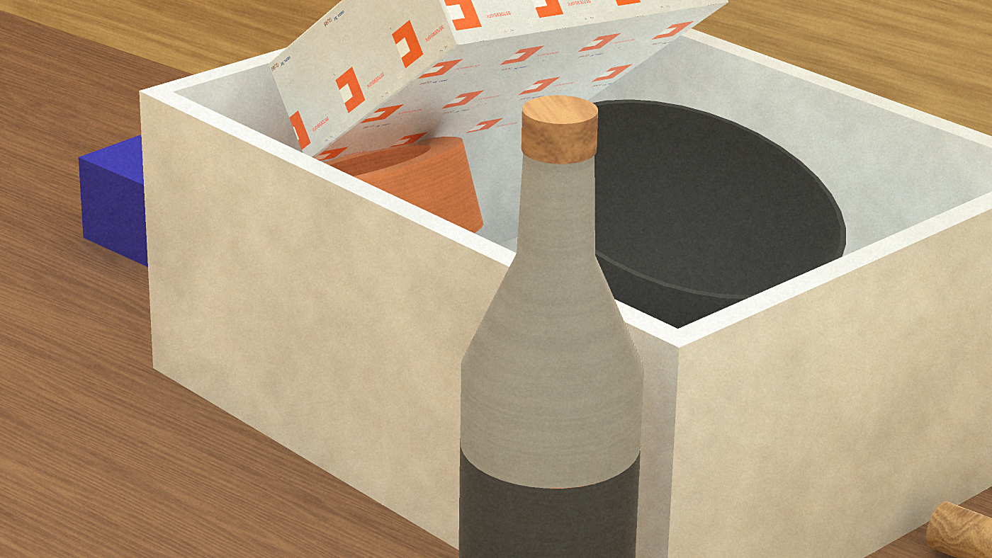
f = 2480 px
> Can you measure the bowl at (702,211) to the bottle at (552,372)?
0.31 metres
> Does the camera see the bottle at (552,372) at a greater distance than point (762,243)? (yes/no)
No
> If you stretched a string from the box at (459,64) straight to point (62,332), how long would it be?
0.33 metres
> Depth estimate for the box at (459,64), please.
1.27 metres
> quick q: the bowl at (702,211) under 0.7 metres from the cam? (yes/no)
No
> What is the distance between the camera and point (791,163)?
1.26 metres
> Quick one: depth of point (476,342)?
1.02 metres
